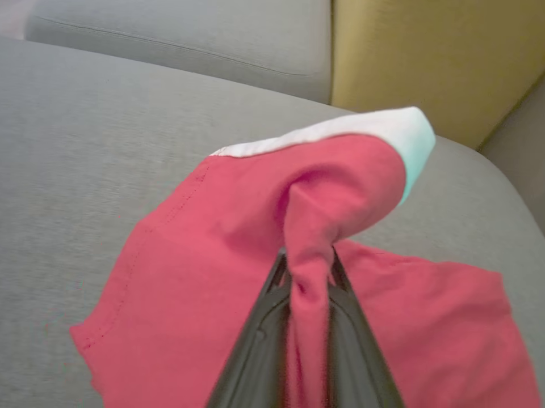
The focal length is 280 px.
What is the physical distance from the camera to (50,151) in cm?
28.0

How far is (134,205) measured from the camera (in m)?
0.250

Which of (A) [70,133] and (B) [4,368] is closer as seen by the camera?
(B) [4,368]

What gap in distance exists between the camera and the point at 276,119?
36.8 centimetres

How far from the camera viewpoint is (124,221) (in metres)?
0.237

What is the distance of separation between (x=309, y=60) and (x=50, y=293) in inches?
25.15

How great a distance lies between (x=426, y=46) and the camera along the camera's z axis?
0.403 metres

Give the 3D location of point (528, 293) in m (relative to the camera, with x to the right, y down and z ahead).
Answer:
(0.281, 0.098, 0.267)

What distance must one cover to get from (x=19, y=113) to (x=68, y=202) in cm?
15.2

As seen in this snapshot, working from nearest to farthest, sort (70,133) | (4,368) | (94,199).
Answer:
(4,368), (94,199), (70,133)

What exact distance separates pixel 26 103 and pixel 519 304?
1.860ft

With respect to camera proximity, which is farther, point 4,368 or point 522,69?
point 522,69

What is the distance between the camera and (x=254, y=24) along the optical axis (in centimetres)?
68.6

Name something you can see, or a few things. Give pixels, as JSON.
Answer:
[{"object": "red cloth", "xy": [211, 272]}]

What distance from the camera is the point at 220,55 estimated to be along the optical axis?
21.97 inches

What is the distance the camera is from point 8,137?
0.285m

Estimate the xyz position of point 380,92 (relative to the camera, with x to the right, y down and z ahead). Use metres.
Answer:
(0.183, -0.188, 0.470)

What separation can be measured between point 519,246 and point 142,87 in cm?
53.0
